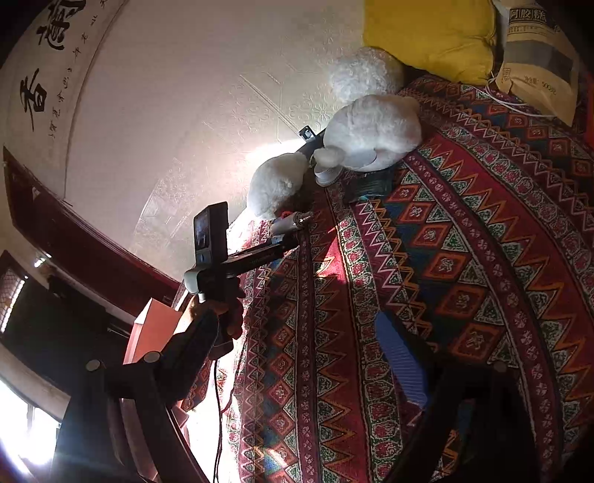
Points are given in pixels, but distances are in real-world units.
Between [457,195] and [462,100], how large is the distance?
7.95 inches

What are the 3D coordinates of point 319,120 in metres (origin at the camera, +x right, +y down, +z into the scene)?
(0.073, -0.361, 0.587)

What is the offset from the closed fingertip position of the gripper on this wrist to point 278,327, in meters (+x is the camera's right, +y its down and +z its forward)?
(-0.023, 0.073, 0.169)

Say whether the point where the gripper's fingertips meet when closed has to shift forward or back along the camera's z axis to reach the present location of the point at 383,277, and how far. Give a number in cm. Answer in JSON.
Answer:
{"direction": "forward", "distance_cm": 9.0}

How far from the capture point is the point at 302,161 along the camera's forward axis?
420 millimetres

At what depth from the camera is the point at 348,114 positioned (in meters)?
0.265

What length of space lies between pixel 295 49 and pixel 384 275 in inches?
23.43

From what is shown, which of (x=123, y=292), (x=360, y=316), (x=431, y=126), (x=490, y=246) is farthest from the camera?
(x=123, y=292)

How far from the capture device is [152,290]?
71.33 inches

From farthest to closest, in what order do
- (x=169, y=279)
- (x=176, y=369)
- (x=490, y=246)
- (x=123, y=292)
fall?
(x=123, y=292), (x=169, y=279), (x=490, y=246), (x=176, y=369)

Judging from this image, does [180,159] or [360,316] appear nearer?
[360,316]

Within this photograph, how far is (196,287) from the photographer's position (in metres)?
0.279

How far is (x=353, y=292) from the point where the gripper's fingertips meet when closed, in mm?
126

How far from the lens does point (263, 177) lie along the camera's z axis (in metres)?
0.416

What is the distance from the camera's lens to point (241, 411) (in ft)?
0.814

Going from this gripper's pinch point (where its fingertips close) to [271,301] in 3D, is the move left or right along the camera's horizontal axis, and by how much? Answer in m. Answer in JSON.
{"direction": "left", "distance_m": 0.035}

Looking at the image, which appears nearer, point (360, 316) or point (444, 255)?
point (444, 255)

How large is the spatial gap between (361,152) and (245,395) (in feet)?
1.148

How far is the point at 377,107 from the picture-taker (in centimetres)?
23.5

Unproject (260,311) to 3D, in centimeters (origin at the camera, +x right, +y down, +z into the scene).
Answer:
(-5.3, 10.2, 34.9)

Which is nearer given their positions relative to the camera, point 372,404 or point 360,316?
point 372,404

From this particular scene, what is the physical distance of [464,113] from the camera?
0.223 metres

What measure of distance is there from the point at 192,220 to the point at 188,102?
464 mm

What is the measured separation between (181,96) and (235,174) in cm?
32.4

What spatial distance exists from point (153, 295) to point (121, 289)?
12.32 inches

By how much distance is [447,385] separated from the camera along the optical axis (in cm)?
5.3

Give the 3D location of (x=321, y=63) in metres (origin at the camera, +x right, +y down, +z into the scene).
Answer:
(0.072, -0.484, 0.467)
